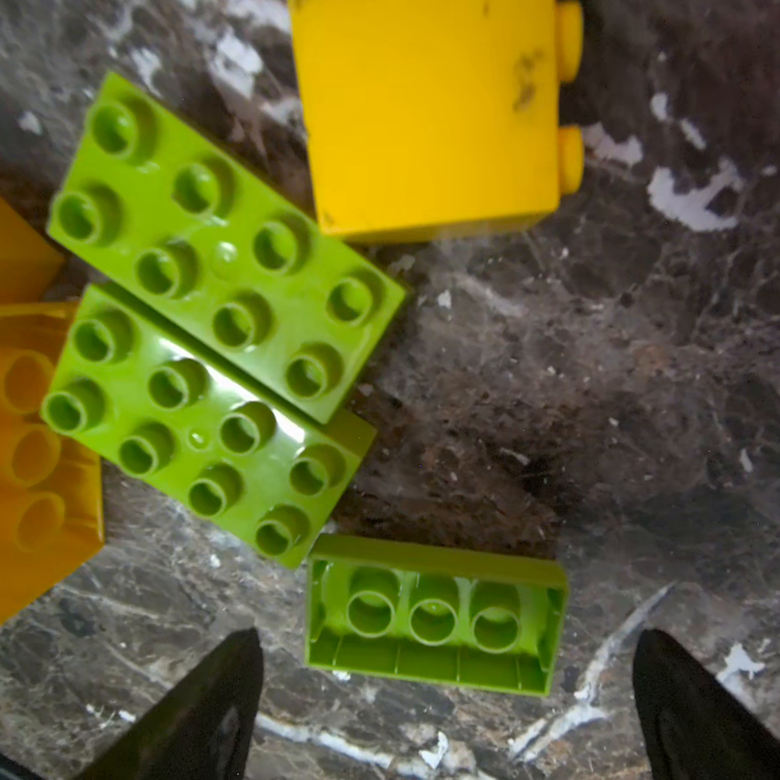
If the photo is rotated 90 degrees clockwise, which ends up farther right: the yellow square brick at (442, 153) or the lime green brick at (147, 399)? the yellow square brick
If a reach ended at the yellow square brick at (442, 153) instead of the lime green brick at (147, 399), which way must the arm go to fix it, left or right? left
If I put my fingers on the right side of the yellow square brick at (442, 153), from the camera's view, are they between the yellow square brick at (442, 153) and the lime green brick at (147, 399)? no
With image rows numbered from the top starting at zero, is the row number of the lime green brick at (147, 399) smaller than that of the yellow square brick at (442, 153)? no
